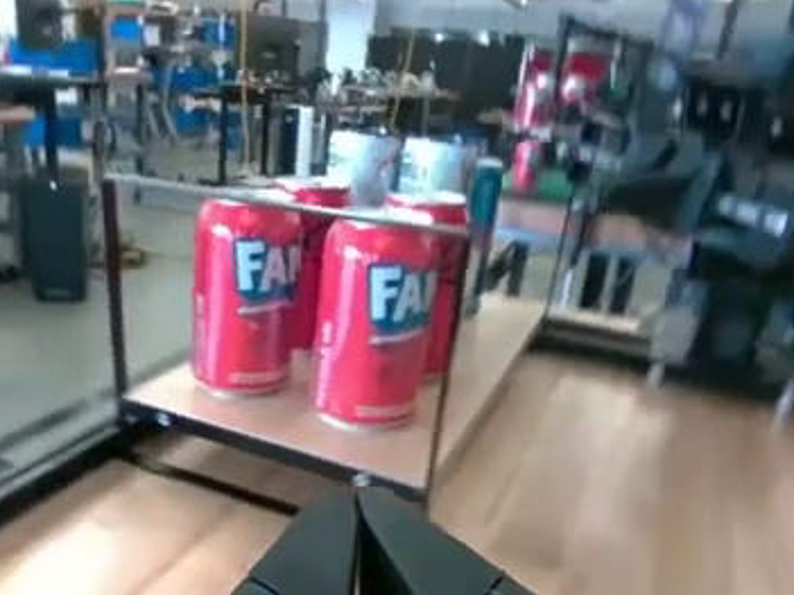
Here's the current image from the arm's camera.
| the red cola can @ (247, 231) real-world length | 5 inches |
